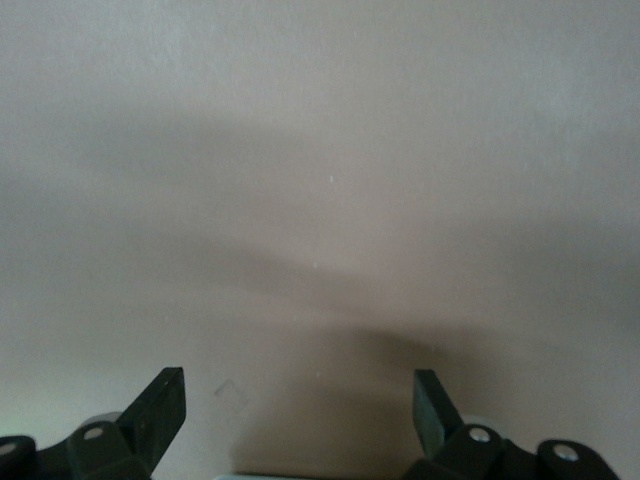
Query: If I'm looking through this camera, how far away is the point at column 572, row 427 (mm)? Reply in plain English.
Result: The point at column 572, row 427 is at a depth of 258 millimeters.
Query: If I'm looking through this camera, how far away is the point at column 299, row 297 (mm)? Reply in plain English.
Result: The point at column 299, row 297 is at a depth of 261 millimeters.
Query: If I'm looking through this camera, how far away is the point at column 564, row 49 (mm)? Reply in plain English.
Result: The point at column 564, row 49 is at a depth of 201 millimeters.
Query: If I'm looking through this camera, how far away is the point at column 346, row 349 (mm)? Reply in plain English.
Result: The point at column 346, row 349 is at a depth of 267 millimeters.
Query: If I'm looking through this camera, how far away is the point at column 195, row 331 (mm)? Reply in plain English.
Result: The point at column 195, row 331 is at a depth of 281 millimeters.
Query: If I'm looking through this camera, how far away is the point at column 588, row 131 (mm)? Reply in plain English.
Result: The point at column 588, row 131 is at a depth of 209 millimeters.
